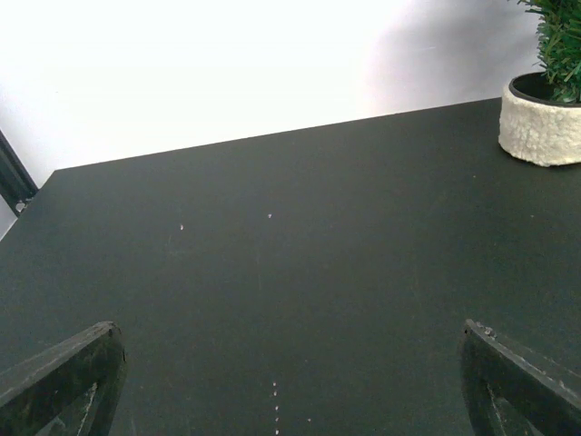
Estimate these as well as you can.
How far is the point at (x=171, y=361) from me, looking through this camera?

Looking through the camera, the point at (x=171, y=361) is about 0.232 m away.

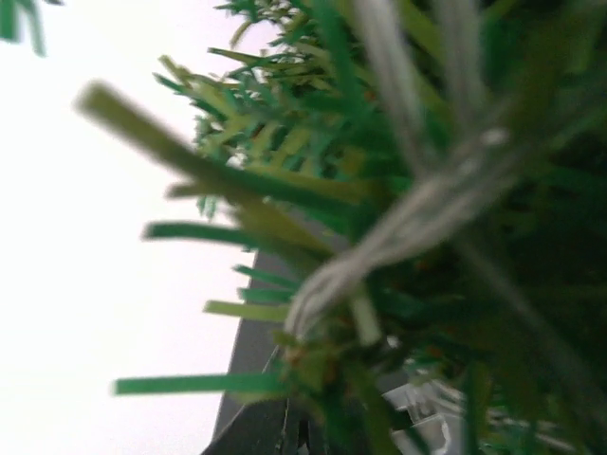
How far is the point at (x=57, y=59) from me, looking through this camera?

Looking through the camera, the point at (x=57, y=59) is about 0.421 m away.

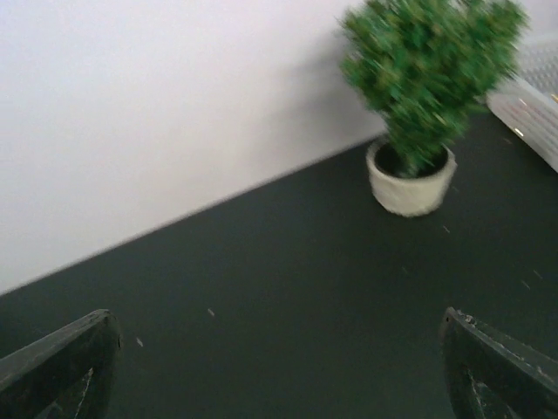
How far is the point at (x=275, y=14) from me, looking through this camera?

Looking through the camera, the point at (x=275, y=14) is about 0.423 m away.

